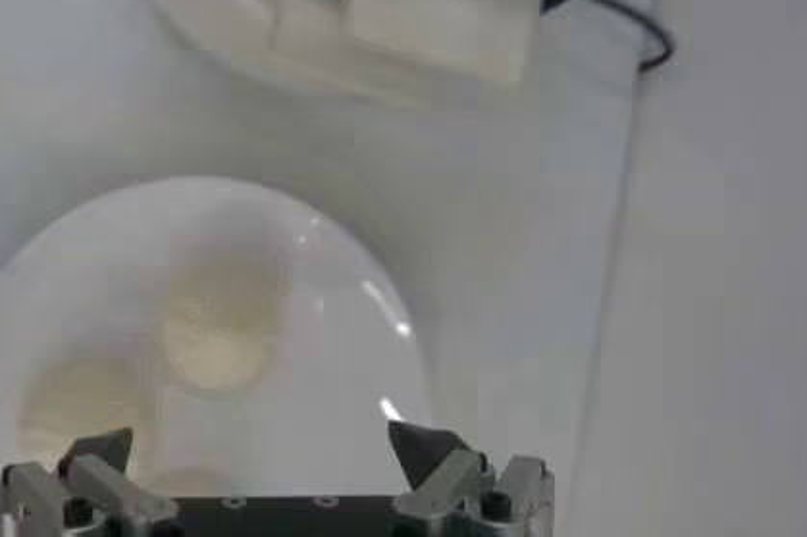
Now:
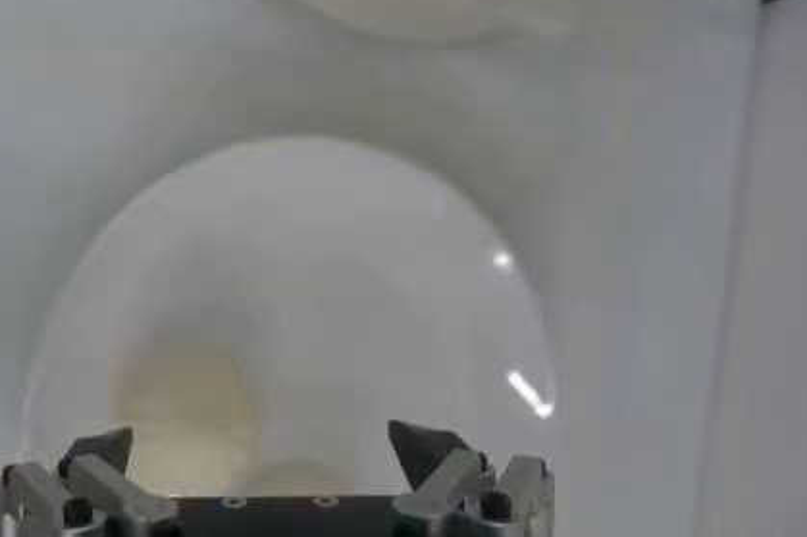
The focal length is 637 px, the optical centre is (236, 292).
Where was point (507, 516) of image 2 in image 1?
on the gripper
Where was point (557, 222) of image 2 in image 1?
[443, 258]
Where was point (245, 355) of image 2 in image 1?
[148, 367]
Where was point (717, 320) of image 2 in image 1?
[585, 351]
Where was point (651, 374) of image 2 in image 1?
[524, 397]
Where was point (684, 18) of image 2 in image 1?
[565, 81]
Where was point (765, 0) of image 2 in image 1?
[642, 68]
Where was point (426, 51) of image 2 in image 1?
[329, 99]
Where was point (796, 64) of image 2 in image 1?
[658, 128]
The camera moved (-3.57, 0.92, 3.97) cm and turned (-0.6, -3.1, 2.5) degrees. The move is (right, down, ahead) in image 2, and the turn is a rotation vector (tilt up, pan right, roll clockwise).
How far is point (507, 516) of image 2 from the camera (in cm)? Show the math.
Same point in image 1: it moves with the camera, so can't triangulate
Depth by eye ≈ 15.4 cm
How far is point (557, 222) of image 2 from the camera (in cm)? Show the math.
Same point in image 1: (443, 258)
Lens distortion: small
With the camera's turn undone = (443, 258) rotated by (0.6, 3.1, -2.5) degrees = (480, 241)
Shift in x = 480 - 557 = -77 px
Pixels from centre = 480 - 236 = 244 px
Depth = (focal length · move right - pixels from centre · move ahead) / shift = (637 · (-3.57) - 244 · 3.97) / (-77) = (-2274.09 - 968.68) / (-77) = -3242.77 / (-77) = 42.1 cm
